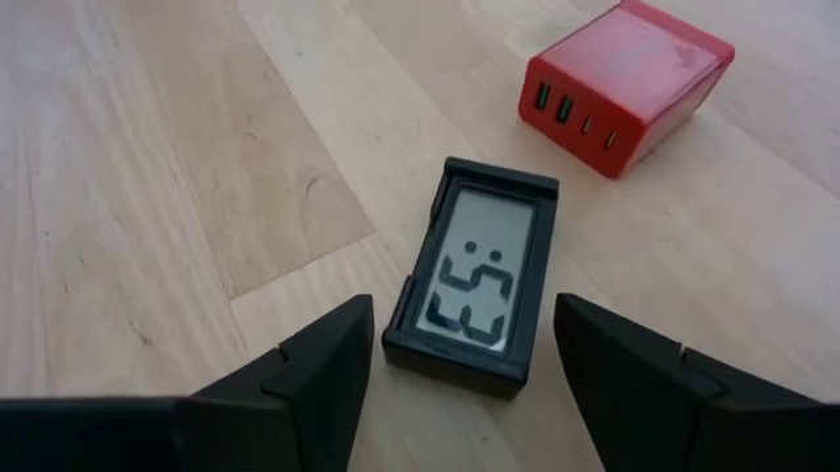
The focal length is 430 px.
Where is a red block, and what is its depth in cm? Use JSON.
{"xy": [620, 83], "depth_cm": 13.2}
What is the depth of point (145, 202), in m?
0.140
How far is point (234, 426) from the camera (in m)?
0.044
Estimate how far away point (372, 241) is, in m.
0.132
